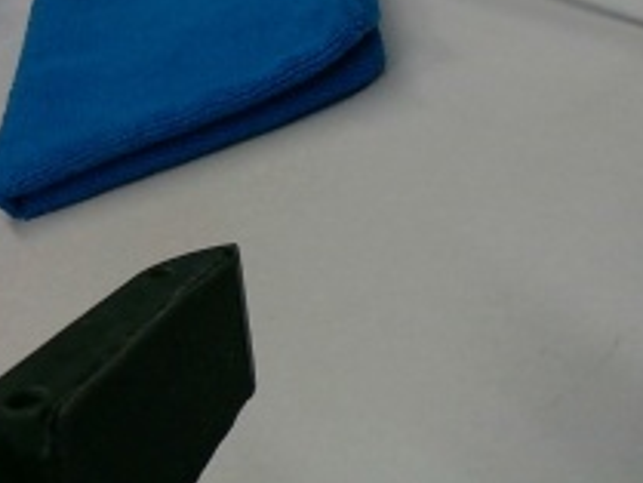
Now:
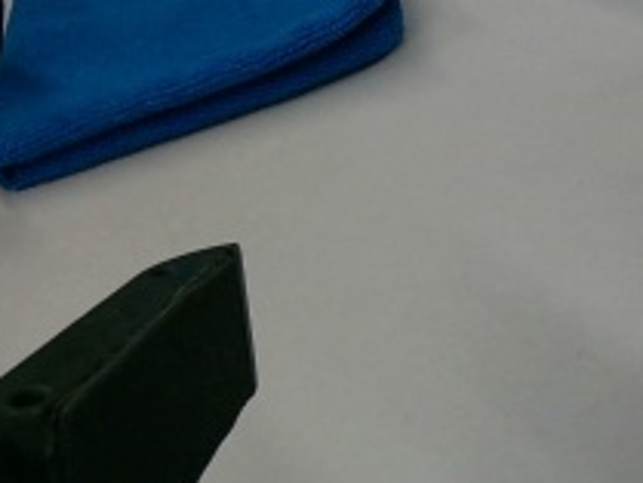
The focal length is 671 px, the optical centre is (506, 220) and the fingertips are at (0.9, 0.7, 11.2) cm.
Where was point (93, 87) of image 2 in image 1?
[96, 121]
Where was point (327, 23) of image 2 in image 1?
[312, 54]
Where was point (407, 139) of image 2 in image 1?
[389, 161]
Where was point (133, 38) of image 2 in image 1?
[134, 75]
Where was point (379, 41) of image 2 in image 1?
[362, 70]
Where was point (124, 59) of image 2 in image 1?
[125, 95]
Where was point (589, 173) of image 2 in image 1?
[557, 187]
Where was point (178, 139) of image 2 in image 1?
[176, 167]
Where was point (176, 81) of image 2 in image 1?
[173, 112]
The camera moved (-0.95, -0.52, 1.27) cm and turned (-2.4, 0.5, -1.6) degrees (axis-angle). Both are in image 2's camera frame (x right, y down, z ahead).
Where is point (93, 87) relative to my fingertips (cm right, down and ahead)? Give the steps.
Match in image 1: (96, 121)
Lens distortion: small
With the camera's turn undone = (96, 121) rotated by (2.4, -0.5, 1.6) degrees = (88, 80)
Parallax in y = 80 − 87 = -7 px, too small to triangulate
Depth by eye ≈ 22.4 cm
Right of the camera = (x − centre x) × depth ÷ focal length = (93 − 506) × 22.4 ÷ 671 = -13.8 cm
Down from the camera = (y − centre y) × depth ÷ focal length = (87 − 220) × 22.4 ÷ 671 = -4.4 cm
From the fingertips = (right, down, depth) − fingertips = (-13.8, -4.4, 22.4) − (0.9, 0.7, 11.2) = (-14.7, -5.1, 11.2) cm
Between the fingers? no
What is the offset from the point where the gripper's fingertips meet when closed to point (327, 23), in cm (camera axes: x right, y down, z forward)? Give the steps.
Match in image 1: (312, 54)
Lens distortion: small
With the camera's turn undone = (312, 54) rotated by (2.4, -0.5, 1.6) degrees = (309, 18)
Parallax in x = 309 − 327 = -18 px
Pixels from centre = 309 − 506 = -197 px
Depth = (focal length × move right − pixels from centre × move ahead) ÷ parallax = (671 × (-0.95) − (-197) × 1.27) ÷ (-18) = (-637.45 − (-250.19)) ÷ (-18) = -387.26 ÷ (-18) = 21.5 cm
Right of the camera = (x − centre x) × depth ÷ focal length = (327 − 506) × 21.5 ÷ 671 = -5.7 cm
Down from the camera = (y − centre y) × depth ÷ focal length = (23 − 220) × 21.5 ÷ 671 = -6.3 cm
From the fingertips = (right, down, depth) − fingertips = (-5.7, -6.3, 21.5) − (0.9, 0.7, 11.2) = (-6.6, -7.0, 10.3) cm
Between the fingers? no
